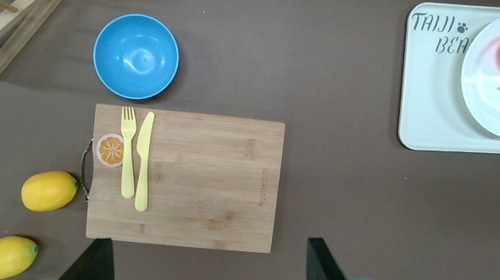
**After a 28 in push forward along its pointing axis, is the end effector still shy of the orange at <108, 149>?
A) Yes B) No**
B)

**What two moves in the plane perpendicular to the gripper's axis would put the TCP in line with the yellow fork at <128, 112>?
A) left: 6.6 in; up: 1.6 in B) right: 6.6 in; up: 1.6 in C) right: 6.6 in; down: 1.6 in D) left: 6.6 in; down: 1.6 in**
A)

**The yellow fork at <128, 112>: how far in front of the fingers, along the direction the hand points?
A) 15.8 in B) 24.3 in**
A)

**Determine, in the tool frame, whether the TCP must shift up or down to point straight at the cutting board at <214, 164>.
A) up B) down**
B)

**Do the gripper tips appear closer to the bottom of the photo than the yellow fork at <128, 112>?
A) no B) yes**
B)

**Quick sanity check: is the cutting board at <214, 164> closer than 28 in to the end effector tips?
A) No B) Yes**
B)

